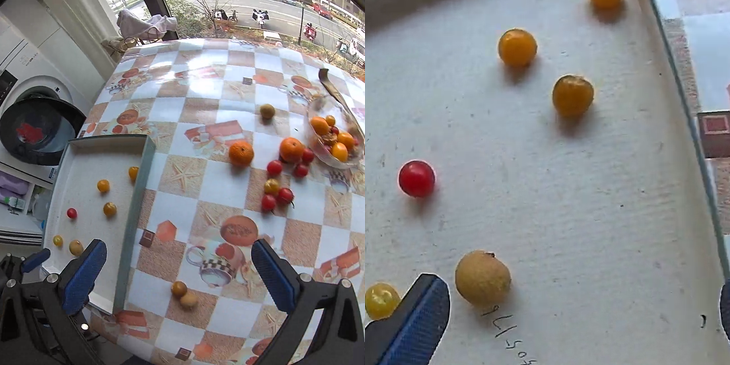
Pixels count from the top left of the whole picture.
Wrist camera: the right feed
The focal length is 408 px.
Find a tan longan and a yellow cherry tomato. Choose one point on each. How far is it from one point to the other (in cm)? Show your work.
Tan longan: pixel (482, 278), depth: about 18.0 cm
Yellow cherry tomato: pixel (381, 301), depth: about 19.1 cm
Difference across the image: about 6.5 cm
Depth difference = 19.1 - 18.0 = 1.1 cm
Straight-line distance = sqrt(difference across the image^2 + depth difference^2) = sqrt(6.5^2 + 1.1^2) = 6.6 cm
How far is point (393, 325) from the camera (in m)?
0.08
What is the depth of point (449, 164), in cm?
22.2
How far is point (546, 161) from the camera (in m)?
0.21
